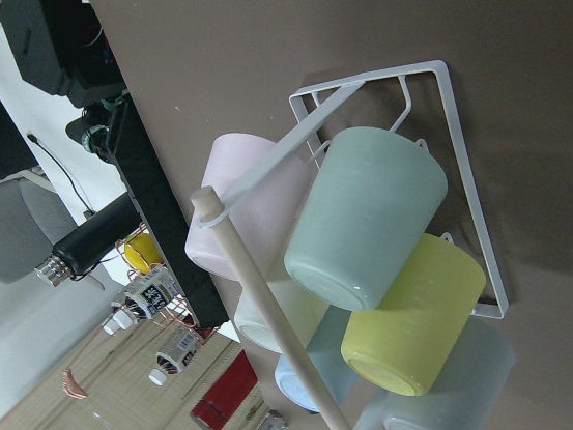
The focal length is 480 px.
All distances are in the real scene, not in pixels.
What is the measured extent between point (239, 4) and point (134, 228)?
2.136 feet

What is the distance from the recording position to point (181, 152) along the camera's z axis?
0.572 m

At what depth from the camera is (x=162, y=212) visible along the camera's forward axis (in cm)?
65.0

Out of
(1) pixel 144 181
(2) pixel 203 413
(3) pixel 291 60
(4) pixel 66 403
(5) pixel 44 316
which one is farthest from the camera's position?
(5) pixel 44 316

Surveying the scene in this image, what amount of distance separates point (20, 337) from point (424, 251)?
2.704m

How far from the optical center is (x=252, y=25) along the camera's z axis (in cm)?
39.1

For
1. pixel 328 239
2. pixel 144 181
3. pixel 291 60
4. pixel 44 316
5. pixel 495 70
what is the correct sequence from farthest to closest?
pixel 44 316, pixel 144 181, pixel 291 60, pixel 495 70, pixel 328 239

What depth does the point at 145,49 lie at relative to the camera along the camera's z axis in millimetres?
493

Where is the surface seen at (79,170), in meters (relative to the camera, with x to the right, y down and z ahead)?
(-0.456, -0.098, 1.074)

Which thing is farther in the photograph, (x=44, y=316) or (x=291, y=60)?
(x=44, y=316)

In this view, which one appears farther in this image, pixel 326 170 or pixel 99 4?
pixel 99 4

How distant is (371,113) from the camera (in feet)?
1.221

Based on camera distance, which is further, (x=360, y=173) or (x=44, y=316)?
(x=44, y=316)

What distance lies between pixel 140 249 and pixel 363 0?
2.074 feet

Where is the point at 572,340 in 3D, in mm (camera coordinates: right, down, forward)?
(236, 103, 388)

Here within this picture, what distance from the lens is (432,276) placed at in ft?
0.921

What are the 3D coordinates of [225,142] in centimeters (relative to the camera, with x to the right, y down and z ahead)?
(-4.1, -4.9, 32.8)

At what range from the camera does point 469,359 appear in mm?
310

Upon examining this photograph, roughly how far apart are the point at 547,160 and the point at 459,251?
0.090 metres

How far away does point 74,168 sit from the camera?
1086 millimetres

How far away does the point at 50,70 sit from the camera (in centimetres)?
56.4

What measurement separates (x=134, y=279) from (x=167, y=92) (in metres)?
0.477

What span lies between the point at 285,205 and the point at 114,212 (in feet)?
2.270
